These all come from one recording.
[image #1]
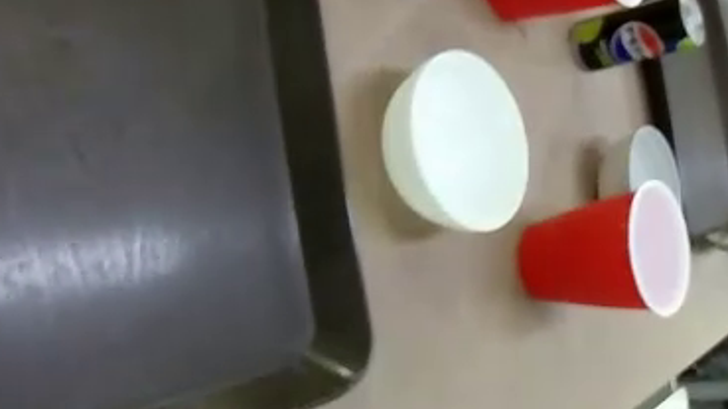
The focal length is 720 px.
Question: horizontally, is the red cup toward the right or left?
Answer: Right

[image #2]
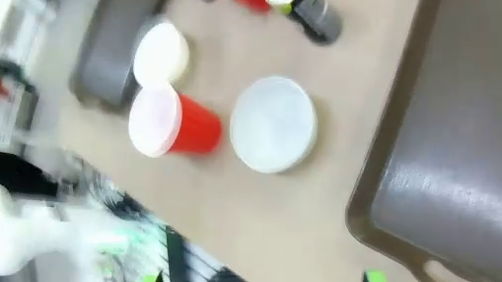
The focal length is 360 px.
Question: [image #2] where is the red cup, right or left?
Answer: Left

